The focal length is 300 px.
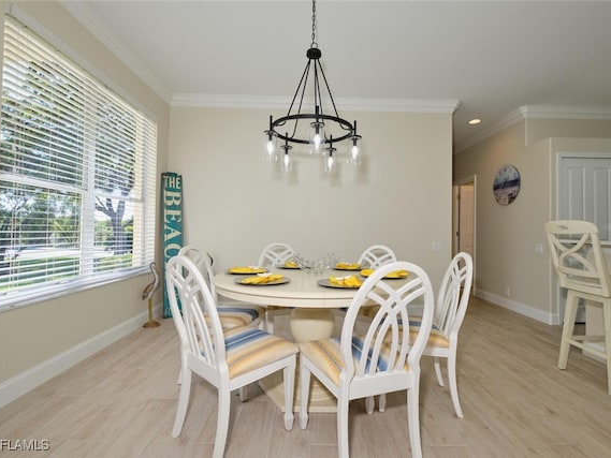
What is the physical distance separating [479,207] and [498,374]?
338 centimetres

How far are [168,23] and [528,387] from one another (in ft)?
12.7

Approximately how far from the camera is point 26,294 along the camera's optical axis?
2.00m

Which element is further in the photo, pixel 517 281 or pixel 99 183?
pixel 517 281

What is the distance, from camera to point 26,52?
1.96 meters

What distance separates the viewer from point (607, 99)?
140 inches

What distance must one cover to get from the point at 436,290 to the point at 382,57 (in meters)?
2.73

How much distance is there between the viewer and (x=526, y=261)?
383 centimetres

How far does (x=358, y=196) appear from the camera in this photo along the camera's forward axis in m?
3.83

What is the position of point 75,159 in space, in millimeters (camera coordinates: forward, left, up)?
(2414, 1769, 540)

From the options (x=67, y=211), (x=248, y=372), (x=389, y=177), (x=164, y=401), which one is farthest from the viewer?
(x=389, y=177)

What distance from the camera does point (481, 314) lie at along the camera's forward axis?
3.84 metres

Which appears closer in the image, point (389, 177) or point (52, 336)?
point (52, 336)

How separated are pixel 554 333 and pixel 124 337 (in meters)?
4.43

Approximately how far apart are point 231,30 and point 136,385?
281 centimetres

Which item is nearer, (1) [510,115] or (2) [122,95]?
(2) [122,95]

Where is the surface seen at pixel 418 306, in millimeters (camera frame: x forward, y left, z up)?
(3872, -1483, -1011)

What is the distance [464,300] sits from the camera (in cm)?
164

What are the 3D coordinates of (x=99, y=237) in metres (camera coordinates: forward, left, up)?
(2.72, 1.79, -0.07)

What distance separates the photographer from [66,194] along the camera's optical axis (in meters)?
2.32

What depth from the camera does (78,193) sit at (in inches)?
96.5

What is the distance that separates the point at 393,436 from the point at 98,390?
1.85m

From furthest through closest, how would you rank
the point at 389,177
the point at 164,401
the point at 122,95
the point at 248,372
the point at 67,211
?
1. the point at 389,177
2. the point at 122,95
3. the point at 67,211
4. the point at 164,401
5. the point at 248,372
